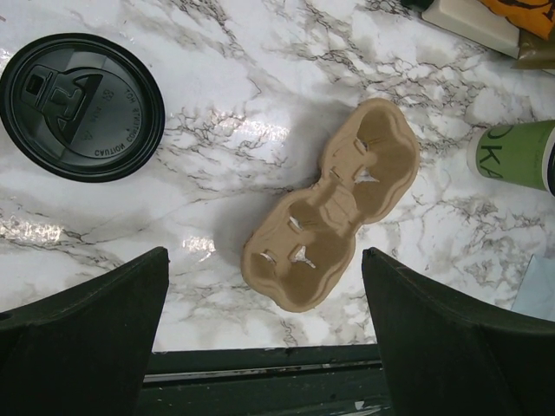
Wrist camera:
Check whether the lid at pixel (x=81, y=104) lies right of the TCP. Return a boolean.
False

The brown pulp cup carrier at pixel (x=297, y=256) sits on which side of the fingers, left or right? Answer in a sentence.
To bring the tool in line with the brown pulp cup carrier at pixel (x=297, y=256), nudge it right.

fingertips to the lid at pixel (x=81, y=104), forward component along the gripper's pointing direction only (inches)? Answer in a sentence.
Counting only the direction the gripper points, the lid at pixel (x=81, y=104) is ahead of the jaw tips by 4.4 in.

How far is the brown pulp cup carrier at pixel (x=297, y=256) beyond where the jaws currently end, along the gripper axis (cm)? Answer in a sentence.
The approach depth from the fingertips to the brown pulp cup carrier at pixel (x=297, y=256) is about 11.1 cm.

